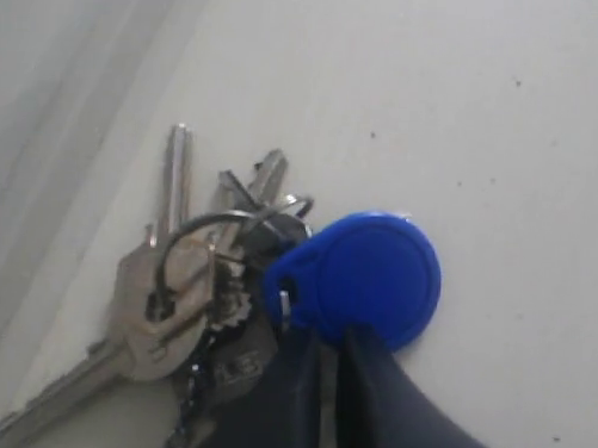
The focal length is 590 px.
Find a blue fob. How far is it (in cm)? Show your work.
Pixel: (368, 271)
Endpoints: (268, 269), (439, 286)
Size in pixels = sqrt((439 - 268)**2 + (286 - 269)**2) = 172 px
True size ~ 3.7 cm
Distance from the camera = focal length * true size / size in pixels = 590 * 3.7 / 172 = 12.7 cm
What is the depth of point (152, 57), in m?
0.151
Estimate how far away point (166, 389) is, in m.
0.129
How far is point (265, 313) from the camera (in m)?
0.126
